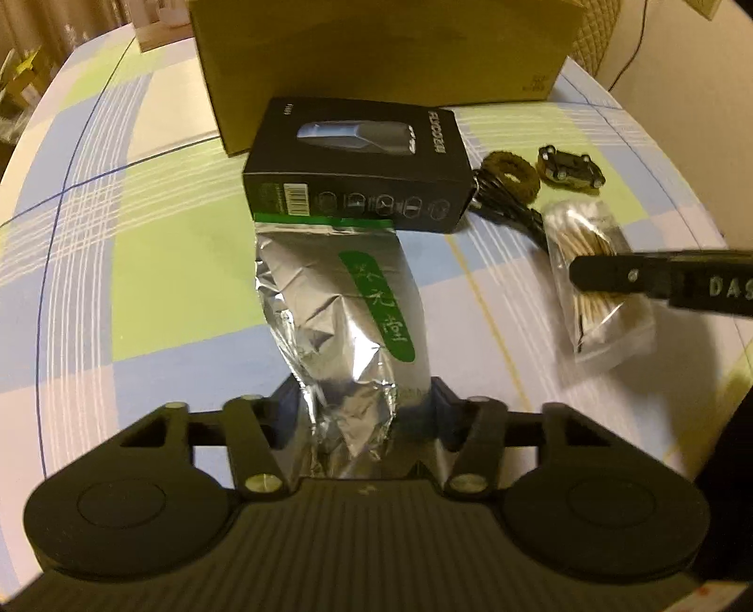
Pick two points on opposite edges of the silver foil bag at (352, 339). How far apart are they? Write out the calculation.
True size ≈ 6.0 cm
Edge pixels: (284, 357), (423, 322)
Size in the image = √((423 - 284)² + (357 - 322)²) = 143 px
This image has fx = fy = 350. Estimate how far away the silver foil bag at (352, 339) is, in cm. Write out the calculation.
Distance from the camera = focal length · true size / size in the image = 350 · 6.0 / 143 = 14.7 cm
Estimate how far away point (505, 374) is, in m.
0.179
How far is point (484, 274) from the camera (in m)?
0.205
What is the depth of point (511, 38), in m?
0.215
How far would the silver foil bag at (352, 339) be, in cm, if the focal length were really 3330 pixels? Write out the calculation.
Distance from the camera = focal length · true size / size in the image = 3330 · 6.0 / 143 = 139.7 cm
